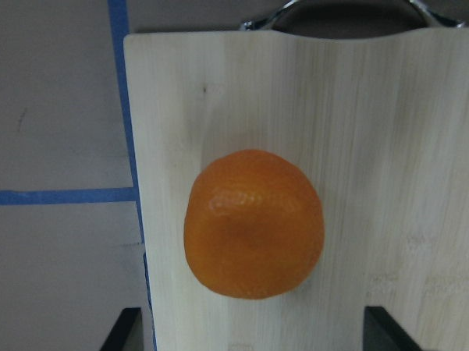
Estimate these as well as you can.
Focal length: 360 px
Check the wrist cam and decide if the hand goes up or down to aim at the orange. Move up in the image.
